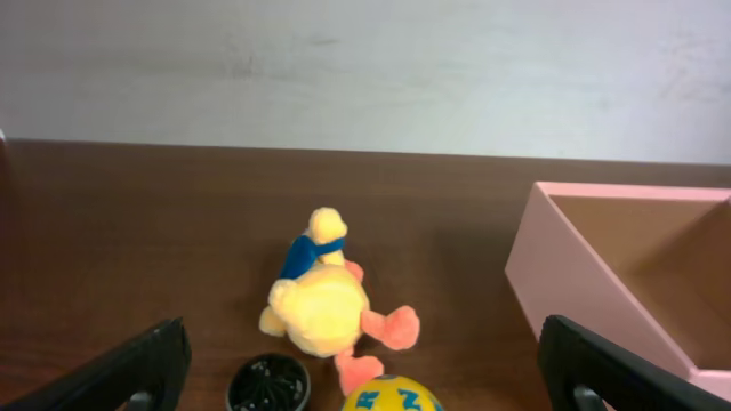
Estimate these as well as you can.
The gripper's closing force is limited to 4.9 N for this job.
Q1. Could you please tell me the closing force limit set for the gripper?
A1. The gripper's closing force is limited to 4.9 N.

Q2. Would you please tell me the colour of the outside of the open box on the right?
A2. Pale pink

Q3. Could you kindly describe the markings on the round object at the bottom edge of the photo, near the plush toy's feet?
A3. It is yellow with blue markings that look like letters or shapes.

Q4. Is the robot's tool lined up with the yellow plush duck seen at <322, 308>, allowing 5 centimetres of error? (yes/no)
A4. No

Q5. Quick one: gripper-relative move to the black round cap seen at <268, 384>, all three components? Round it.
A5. Left 6 centimetres / down 13 centimetres / forward 9 centimetres

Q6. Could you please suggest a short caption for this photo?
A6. Plush duck on a wooden table

